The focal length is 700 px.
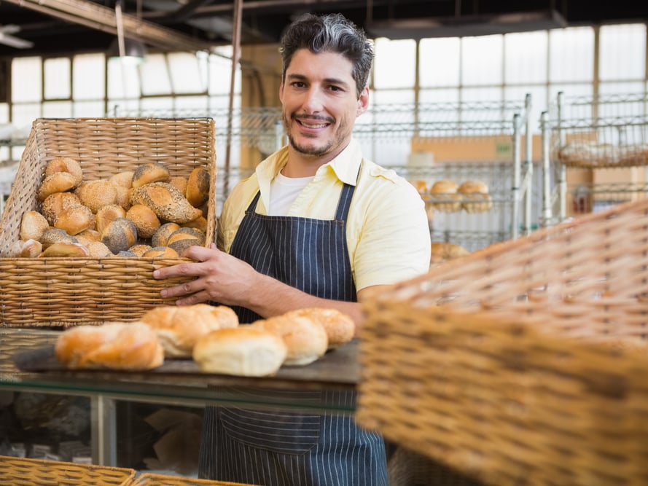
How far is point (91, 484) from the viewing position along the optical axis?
52.0 inches

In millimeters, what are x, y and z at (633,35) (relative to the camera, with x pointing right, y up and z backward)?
(4237, 2842, -9546)

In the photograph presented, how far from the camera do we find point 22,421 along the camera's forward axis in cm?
228

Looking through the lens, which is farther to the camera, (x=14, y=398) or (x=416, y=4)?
(x=416, y=4)

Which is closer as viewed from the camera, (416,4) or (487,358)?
(487,358)

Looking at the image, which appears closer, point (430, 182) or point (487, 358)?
point (487, 358)

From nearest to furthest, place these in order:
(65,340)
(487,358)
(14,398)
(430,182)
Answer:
(487,358), (65,340), (14,398), (430,182)

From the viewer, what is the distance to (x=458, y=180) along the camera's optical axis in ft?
18.3

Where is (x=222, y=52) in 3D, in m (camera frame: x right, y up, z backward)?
(-1.69, 3.16, -11.55)

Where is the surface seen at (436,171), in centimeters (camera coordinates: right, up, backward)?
(72, 46, -444)

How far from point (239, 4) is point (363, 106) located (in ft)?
4.45

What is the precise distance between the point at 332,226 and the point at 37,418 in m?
1.35

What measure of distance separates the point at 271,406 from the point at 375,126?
11.2ft

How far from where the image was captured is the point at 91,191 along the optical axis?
1746mm

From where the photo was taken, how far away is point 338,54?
162 centimetres

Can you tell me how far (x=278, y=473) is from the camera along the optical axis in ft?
4.86

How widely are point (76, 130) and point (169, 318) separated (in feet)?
3.52

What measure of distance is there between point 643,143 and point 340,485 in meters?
3.43

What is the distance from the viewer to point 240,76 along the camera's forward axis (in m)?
11.4

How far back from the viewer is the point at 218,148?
988 cm

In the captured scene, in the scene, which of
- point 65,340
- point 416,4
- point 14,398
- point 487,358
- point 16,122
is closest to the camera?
point 487,358

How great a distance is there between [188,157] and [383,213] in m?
0.59

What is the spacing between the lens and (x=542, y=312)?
817 mm
